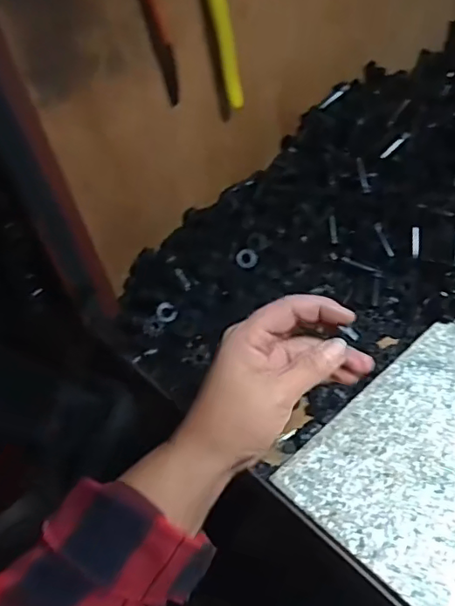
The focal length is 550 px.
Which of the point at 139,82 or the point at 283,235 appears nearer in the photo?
the point at 139,82

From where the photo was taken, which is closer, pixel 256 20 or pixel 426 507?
pixel 426 507

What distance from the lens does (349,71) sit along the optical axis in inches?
25.42

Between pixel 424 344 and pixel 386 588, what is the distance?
233mm

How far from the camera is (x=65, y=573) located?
0.313 metres

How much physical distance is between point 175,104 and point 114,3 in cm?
8.5

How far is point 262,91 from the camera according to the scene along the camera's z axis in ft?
1.898

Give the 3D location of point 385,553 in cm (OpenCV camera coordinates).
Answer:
(11.7, 18.6, 37.0)

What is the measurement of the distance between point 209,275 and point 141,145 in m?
0.127

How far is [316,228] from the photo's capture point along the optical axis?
572mm

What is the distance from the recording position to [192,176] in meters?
0.576

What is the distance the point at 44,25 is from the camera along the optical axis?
1.418 feet

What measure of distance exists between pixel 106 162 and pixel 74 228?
0.199 ft

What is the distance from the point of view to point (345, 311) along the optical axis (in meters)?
0.342

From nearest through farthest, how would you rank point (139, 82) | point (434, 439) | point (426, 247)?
point (434, 439) → point (139, 82) → point (426, 247)

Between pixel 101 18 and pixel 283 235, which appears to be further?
pixel 283 235

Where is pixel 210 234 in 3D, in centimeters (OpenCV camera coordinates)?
(-0.9, -6.2, 56.8)

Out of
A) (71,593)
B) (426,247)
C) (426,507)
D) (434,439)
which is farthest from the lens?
(426,247)

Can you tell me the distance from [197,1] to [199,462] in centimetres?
37.2

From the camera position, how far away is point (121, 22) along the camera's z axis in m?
0.464

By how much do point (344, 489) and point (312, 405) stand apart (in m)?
0.094

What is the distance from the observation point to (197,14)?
1.626 feet

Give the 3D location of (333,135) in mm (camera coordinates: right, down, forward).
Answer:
(123, -181, 620)
